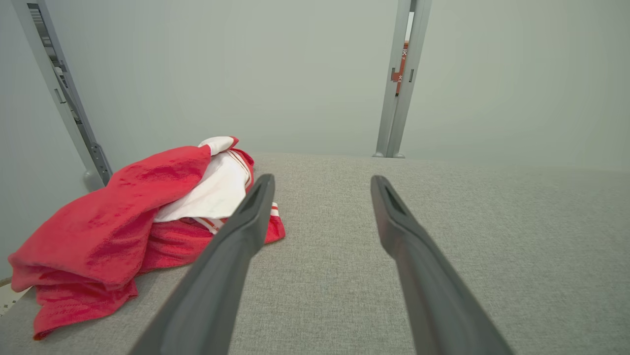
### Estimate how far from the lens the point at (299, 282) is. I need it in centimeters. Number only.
22.9

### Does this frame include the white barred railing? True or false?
false

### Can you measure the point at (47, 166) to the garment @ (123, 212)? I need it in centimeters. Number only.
53.7

